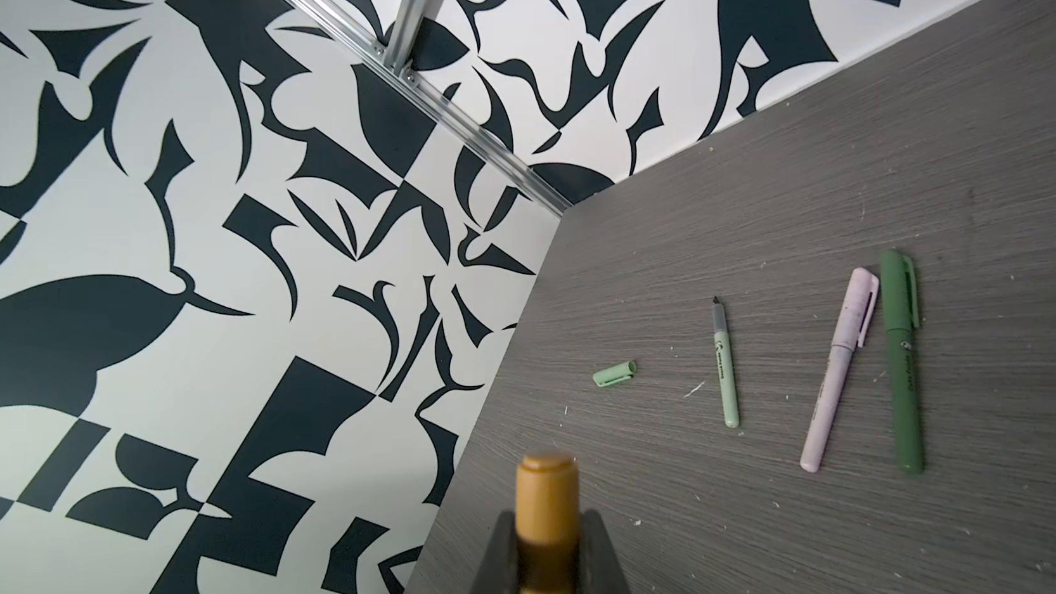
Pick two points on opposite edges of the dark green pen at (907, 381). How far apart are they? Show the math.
Real span ≈ 13.5 cm
Edge pixels: (895, 249), (916, 473)
Span in the image = √((916 - 895)² + (473 - 249)²) = 225 px
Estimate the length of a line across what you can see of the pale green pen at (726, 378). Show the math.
Real span ≈ 11.8 cm
Edge pixels: (716, 296), (733, 428)
Span in the image = √((733 - 716)² + (428 - 296)²) = 133 px
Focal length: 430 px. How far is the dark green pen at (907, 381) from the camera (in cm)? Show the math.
Depth = focal length × real span / span in the image = 430 × 13.5 / 225 = 25.8 cm
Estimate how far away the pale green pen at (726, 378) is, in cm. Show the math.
Depth = focal length × real span / span in the image = 430 × 11.8 / 133 = 38.2 cm
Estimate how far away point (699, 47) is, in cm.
52.0
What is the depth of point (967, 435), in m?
0.224
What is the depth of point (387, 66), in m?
0.743
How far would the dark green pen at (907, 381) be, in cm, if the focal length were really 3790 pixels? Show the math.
Depth = focal length × real span / span in the image = 3790 × 13.5 / 225 = 227.4 cm
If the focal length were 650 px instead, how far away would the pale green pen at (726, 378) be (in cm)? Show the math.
Depth = focal length × real span / span in the image = 650 × 11.8 / 133 = 57.7 cm
